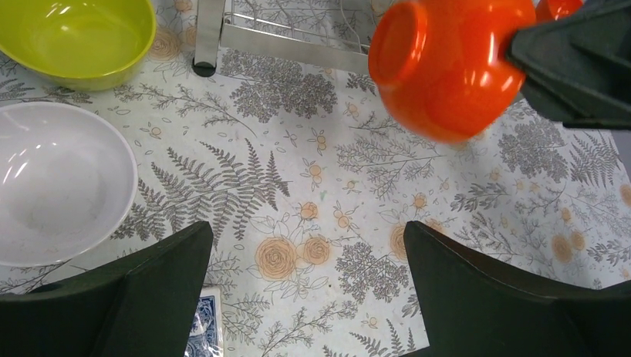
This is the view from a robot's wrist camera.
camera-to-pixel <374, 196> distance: 36.6 cm
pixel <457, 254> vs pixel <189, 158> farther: pixel <189, 158>
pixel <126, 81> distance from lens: 29.1 cm
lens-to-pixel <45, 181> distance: 24.8 cm
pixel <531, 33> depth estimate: 17.2 cm
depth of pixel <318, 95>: 37.6 cm
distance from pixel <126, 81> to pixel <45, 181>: 10.5 cm
